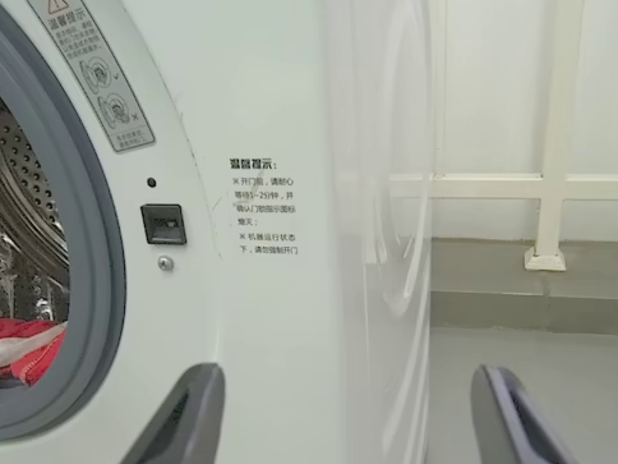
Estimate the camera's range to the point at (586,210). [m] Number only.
1.153
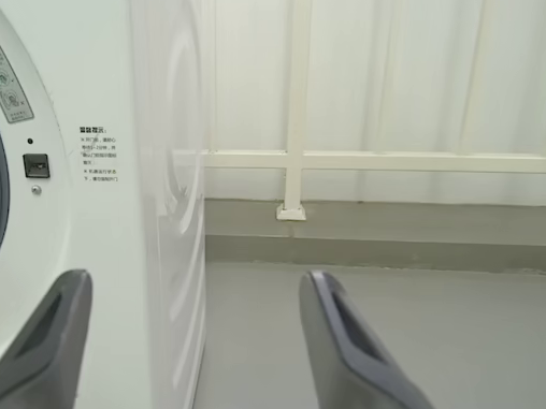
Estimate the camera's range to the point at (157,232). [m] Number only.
0.489
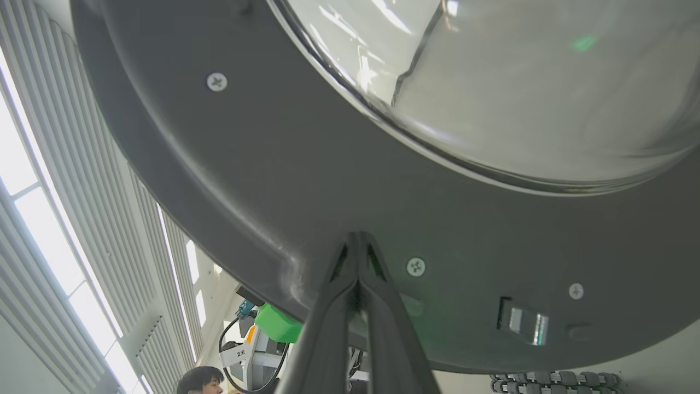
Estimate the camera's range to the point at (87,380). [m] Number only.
1.804
